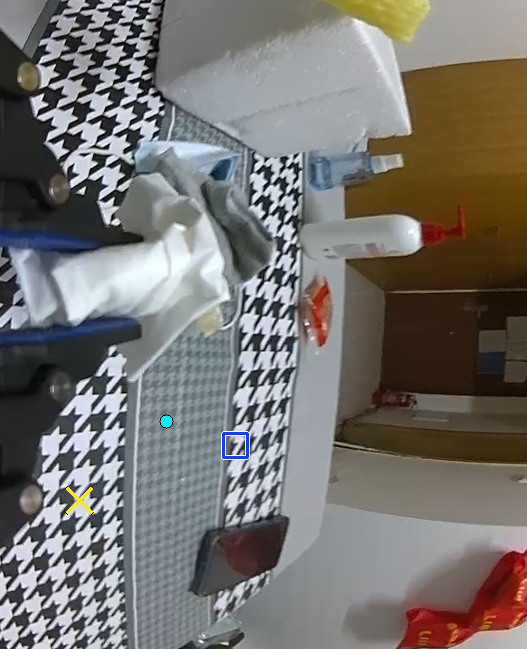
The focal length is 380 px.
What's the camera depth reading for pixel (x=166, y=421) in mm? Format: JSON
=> {"result_mm": 272}
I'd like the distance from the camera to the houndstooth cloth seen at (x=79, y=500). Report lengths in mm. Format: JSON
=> {"result_mm": 205}
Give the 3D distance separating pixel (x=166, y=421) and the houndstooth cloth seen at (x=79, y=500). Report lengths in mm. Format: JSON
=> {"result_mm": 92}
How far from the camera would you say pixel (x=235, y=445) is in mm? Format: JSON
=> {"result_mm": 352}
